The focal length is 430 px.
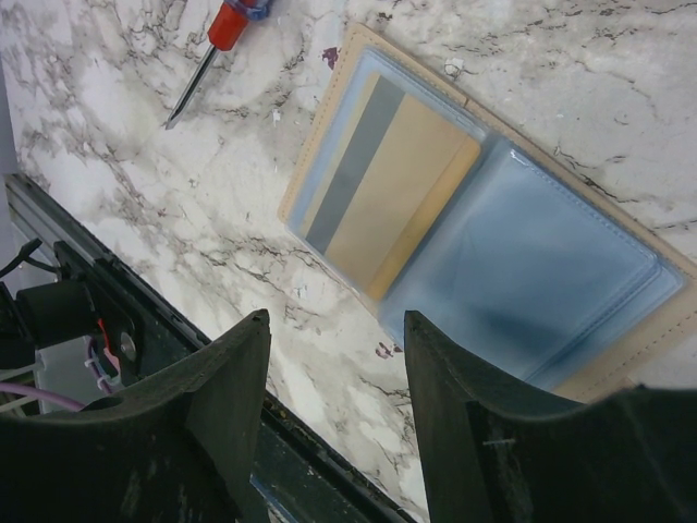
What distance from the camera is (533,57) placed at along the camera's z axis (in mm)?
139

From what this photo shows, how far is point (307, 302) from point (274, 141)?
0.292 ft

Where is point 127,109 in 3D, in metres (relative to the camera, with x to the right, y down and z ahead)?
(-0.171, -0.118, 0.322)

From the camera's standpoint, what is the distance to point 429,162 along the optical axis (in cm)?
16.1

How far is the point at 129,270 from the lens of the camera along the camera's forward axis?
39.4cm

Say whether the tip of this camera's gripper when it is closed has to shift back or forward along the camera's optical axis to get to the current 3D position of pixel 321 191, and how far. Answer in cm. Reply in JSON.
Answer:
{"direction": "forward", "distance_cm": 4.7}

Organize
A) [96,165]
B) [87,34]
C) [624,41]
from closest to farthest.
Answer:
1. [624,41]
2. [87,34]
3. [96,165]

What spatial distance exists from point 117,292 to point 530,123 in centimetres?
39.7

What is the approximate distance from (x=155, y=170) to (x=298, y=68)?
168 millimetres

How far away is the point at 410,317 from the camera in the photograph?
0.440ft

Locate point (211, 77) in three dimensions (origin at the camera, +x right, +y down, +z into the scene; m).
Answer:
(-0.082, -0.109, 0.248)

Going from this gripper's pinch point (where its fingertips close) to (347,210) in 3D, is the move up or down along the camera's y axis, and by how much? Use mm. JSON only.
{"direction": "up", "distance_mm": 43}

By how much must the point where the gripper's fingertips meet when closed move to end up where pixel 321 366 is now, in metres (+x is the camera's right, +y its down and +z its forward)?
(-0.011, 0.039, 0.096)

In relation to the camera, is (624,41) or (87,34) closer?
(624,41)

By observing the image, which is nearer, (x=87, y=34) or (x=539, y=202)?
(x=539, y=202)

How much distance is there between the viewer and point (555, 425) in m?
0.042

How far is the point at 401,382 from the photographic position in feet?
0.687

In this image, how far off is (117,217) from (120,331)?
115mm

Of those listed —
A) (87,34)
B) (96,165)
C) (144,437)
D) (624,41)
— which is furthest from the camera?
(96,165)

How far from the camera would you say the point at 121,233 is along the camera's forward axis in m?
0.385

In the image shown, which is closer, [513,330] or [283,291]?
[513,330]

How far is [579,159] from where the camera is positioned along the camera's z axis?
5.39 inches

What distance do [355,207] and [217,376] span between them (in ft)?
0.368

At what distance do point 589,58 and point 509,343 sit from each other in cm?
9.8

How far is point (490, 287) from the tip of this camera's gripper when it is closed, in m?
0.058

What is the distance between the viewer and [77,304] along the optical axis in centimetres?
42.9

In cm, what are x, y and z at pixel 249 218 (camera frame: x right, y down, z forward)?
(-6.1, -2.8, 25.6)
